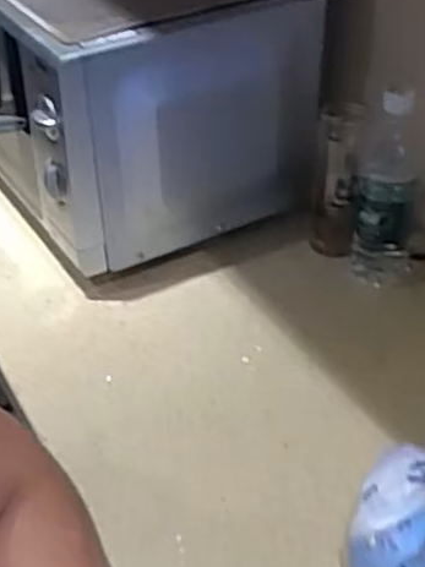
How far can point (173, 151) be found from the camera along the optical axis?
0.876 meters

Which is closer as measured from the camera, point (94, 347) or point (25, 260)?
point (94, 347)

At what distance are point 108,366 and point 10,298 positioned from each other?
0.195 metres

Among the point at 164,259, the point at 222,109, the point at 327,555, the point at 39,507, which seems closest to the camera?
the point at 39,507

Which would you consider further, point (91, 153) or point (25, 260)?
point (25, 260)

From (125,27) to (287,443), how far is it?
0.438 metres

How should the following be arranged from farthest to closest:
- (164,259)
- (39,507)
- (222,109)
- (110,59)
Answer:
(164,259) > (222,109) > (110,59) > (39,507)

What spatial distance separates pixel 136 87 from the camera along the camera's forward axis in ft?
2.632

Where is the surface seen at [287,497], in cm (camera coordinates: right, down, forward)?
(6.5, 18.7, 69.3)

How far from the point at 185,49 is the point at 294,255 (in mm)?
286

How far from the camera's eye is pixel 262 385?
0.802 metres

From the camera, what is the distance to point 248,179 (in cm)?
93.8

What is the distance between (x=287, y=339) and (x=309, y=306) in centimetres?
6.5

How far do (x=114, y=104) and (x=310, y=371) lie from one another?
333mm

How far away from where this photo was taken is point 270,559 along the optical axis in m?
0.646

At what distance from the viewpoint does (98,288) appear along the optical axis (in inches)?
37.87

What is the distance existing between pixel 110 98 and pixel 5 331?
276 millimetres

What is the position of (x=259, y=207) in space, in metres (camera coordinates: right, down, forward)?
(0.056, -0.091, 0.972)

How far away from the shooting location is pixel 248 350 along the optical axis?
0.846 metres

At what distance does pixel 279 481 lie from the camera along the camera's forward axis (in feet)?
2.312

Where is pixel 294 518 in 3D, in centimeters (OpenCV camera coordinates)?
(7.0, 20.0, 67.6)

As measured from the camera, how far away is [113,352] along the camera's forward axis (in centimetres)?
85.3

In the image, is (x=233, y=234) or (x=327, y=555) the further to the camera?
(x=233, y=234)
